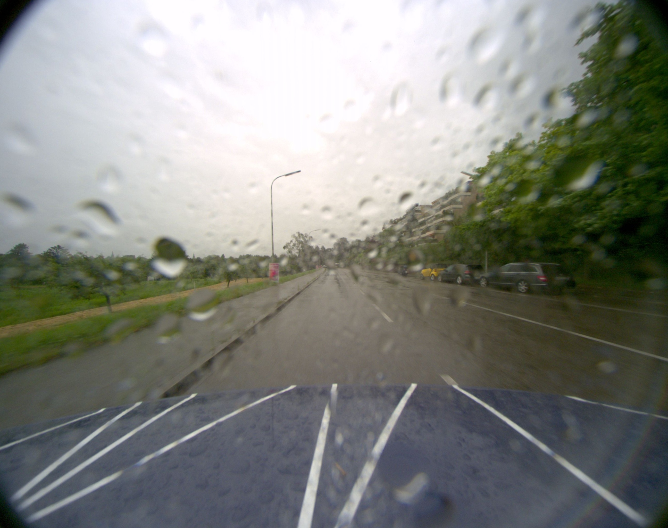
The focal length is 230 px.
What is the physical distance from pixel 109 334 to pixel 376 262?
54.7 metres

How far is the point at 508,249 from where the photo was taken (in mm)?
18221

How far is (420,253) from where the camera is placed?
1193 inches

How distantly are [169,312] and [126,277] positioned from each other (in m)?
15.5

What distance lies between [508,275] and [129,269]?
25713mm

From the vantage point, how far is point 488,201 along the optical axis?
15.4 meters

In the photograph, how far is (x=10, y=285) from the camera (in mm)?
65059

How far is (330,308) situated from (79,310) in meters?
33.0

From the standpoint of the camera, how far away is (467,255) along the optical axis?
21.7 metres

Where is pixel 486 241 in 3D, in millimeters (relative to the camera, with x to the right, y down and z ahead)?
(12334, -2072, 19066)

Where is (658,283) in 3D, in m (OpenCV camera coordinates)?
(15.85, 0.81, 11.51)

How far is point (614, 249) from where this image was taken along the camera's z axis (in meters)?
16.2

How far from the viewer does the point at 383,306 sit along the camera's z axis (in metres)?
8.96

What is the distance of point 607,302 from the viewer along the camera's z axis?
9263 mm

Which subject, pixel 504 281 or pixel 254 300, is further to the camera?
pixel 504 281

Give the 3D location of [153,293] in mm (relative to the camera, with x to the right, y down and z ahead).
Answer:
(-29450, 4324, 38020)

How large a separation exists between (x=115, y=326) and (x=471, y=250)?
23.1m

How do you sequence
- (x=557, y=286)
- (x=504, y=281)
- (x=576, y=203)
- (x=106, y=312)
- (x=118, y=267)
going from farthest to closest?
(x=106, y=312)
(x=118, y=267)
(x=504, y=281)
(x=557, y=286)
(x=576, y=203)

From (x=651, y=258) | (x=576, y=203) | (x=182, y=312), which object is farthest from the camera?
(x=651, y=258)

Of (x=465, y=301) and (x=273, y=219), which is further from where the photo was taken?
(x=273, y=219)

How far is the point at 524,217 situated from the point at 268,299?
14.1 meters

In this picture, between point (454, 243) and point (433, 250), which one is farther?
point (433, 250)

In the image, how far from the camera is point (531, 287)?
10.8 metres
